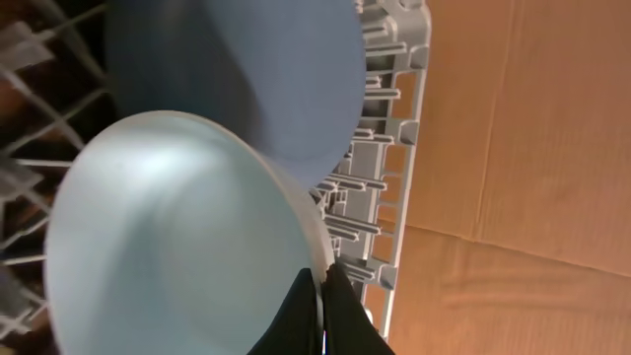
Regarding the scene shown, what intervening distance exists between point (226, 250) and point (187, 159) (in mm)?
41

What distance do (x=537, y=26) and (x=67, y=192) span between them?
0.514 m

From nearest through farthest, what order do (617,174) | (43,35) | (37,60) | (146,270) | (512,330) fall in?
(37,60) → (146,270) → (43,35) → (617,174) → (512,330)

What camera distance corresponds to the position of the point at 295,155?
208mm

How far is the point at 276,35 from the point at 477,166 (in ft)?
1.232

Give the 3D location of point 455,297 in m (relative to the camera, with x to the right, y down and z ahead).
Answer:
(0.212, 0.181, 0.474)

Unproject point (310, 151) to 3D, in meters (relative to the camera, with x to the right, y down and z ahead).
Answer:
(-0.002, -0.017, 0.219)

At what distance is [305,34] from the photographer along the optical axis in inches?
7.74

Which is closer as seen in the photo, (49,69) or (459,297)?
(49,69)

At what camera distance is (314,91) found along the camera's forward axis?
0.212 metres

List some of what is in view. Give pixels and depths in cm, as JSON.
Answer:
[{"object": "light blue cup", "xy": [169, 227], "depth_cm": 14.2}]

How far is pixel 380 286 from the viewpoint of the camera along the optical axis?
1.357ft

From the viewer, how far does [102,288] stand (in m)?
0.136

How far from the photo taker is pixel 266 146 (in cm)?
18.9

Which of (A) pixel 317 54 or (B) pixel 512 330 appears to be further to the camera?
(B) pixel 512 330

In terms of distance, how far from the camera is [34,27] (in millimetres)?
176

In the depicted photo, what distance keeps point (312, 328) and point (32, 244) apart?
202mm

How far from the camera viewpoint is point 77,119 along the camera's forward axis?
0.628 ft
